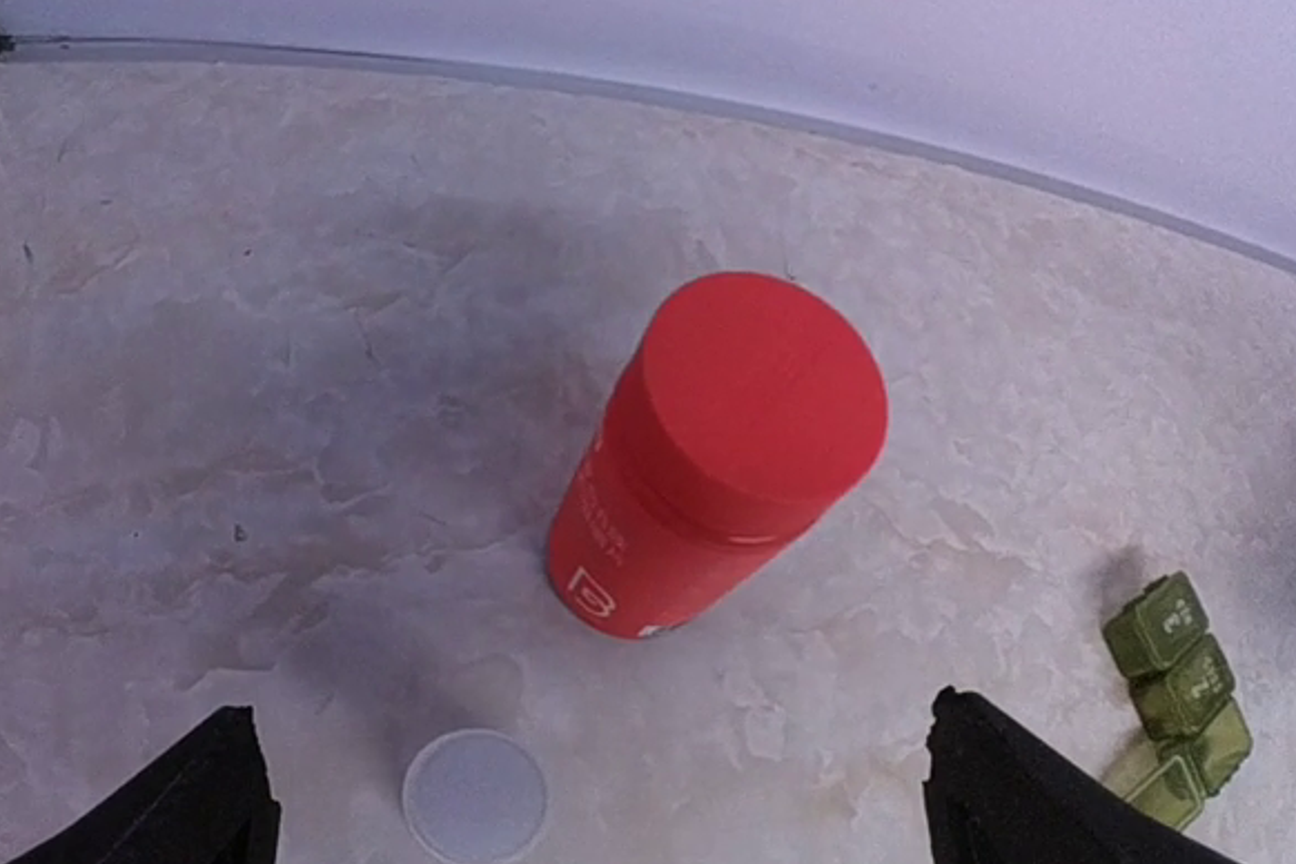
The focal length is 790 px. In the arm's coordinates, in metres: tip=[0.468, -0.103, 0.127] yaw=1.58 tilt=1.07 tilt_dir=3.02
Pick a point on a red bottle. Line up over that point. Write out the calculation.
Red bottle: at (747, 413)
Where the gripper would land: (533, 781)
Gap right in the image ≈ 0.032 m
Gap up in the image ≈ 0.060 m
Image right, in the arm's axes = (cos(yaw), sin(yaw)) = (cos(1.58), sin(1.58)) = (-0.009, 1.000)
Image up, in the arm's axes = (-sin(yaw), cos(yaw)) = (-1.000, -0.009)
Move = gap right × image right + gap up × image up = 0.032 × (-0.009, 1.000) + 0.060 × (-1.000, -0.009) = (-0.060, 0.031) m
New position = tip + move = (0.468, -0.103) + (-0.060, 0.031) = (0.408, -0.072) m
Length of the move = √((-0.060)² + 0.031²) = 0.068 m
Lined up before moving (within 0.02 m)? 0.068 ≥ 0.02, so no
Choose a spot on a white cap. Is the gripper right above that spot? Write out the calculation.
White cap: at (475, 787)
Where the gripper would land: (533, 781)
Gap right in the image ≈ -0.011 m
Gap up in the image ≈ -0.002 m
Image right, in the arm's axes = (cos(yaw), sin(yaw)) = (cos(1.58), sin(1.58)) = (-0.009, 1.000)
Image up, in the arm's axes = (-sin(yaw), cos(yaw)) = (-1.000, -0.009)
Move = gap right × image right + gap up × image up = -0.011 × (-0.009, 1.000) + (-0.002) × (-1.000, -0.009) = (0.002, -0.011) m
New position = tip + move = (0.468, -0.103) + (0.002, -0.011) = (0.470, -0.114) m
Length of the move = √(0.002² + (-0.011)²) = 0.011 m
Lined up (within 0.02 m)? 0.011 < 0.02, so yes
